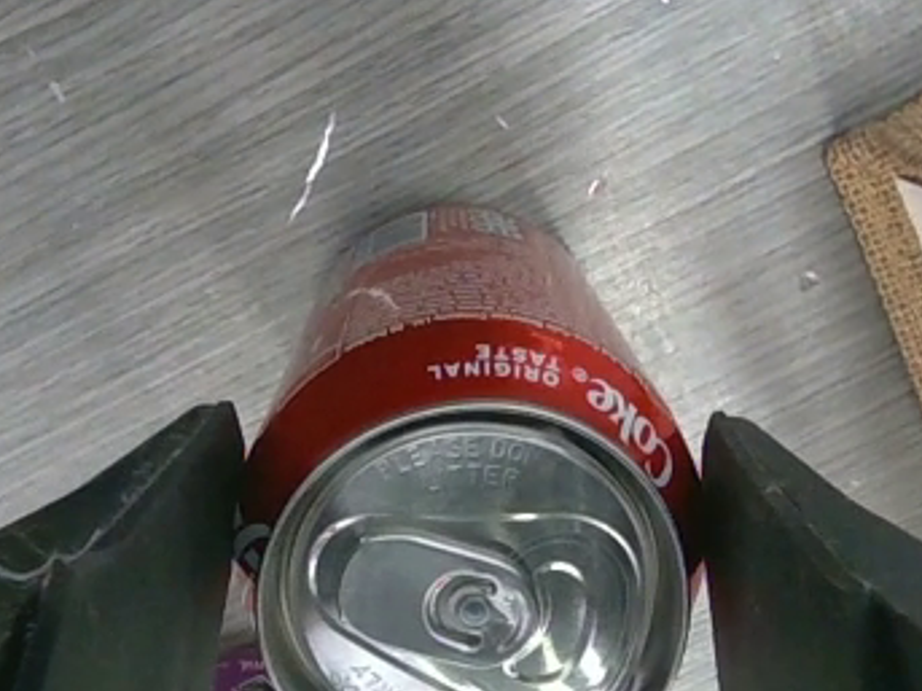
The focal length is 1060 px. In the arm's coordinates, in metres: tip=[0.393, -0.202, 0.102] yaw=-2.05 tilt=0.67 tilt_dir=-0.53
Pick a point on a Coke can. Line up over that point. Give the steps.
Coke can: at (463, 539)
Going straight down, the gripper lands at: (462, 433)
Error right in the picture ≈ -0.001 m
Error up in the picture ≈ -0.004 m
Picture right, in the arm's axes = (cos(yaw), sin(yaw)) = (cos(-2.05), sin(-2.05)) = (-0.461, -0.887)
Picture up, in the arm's axes = (-sin(yaw), cos(yaw)) = (0.887, -0.461)
Move = error right × picture right + error up × picture up = -0.001 × (-0.461, -0.887) + (-0.004) × (0.887, -0.461) = (-0.003, 0.003) m
Target = tip + move = (0.393, -0.202) + (-0.003, 0.003) = (0.390, -0.199) m
Length of the move = √((-0.003)² + 0.003²) = 0.004 m
Lined up before moving (within 0.02 m)? 0.004 < 0.02, so yes
